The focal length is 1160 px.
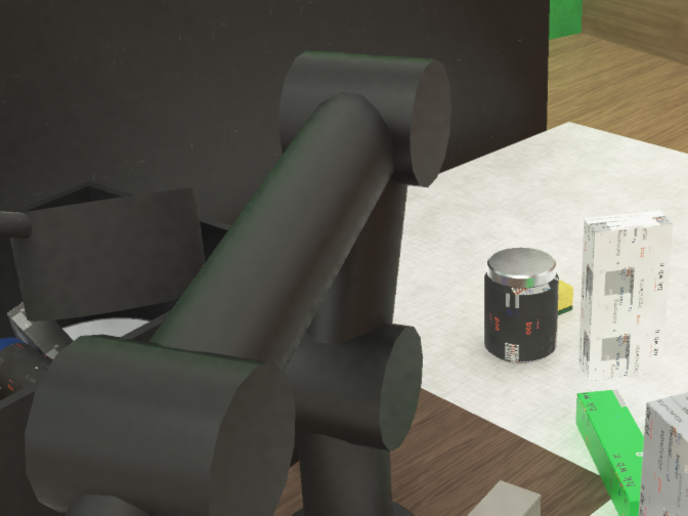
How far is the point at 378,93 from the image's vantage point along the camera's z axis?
84.7 centimetres

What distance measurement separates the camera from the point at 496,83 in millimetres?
1922

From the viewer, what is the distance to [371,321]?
34.52 inches

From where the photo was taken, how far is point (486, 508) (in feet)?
3.252

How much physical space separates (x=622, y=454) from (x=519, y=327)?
0.767ft

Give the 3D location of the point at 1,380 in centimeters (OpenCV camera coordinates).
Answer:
(-30.3, 10.9, 104.5)

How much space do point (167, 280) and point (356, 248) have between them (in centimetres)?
22.2

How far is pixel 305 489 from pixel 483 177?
93.3 cm

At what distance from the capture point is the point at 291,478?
1116mm

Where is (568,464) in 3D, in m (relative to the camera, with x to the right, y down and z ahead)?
(0.216, 0.198, 1.110)

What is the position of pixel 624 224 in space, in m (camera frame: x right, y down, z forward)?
(0.285, -0.034, 1.177)

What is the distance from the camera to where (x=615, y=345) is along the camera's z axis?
4.024 feet

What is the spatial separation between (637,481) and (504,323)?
286 mm

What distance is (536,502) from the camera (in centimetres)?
100.0

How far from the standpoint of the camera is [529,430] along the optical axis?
116.6 cm

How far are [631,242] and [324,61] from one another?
0.448 m

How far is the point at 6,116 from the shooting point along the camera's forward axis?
1.359 m

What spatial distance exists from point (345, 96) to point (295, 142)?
0.066m
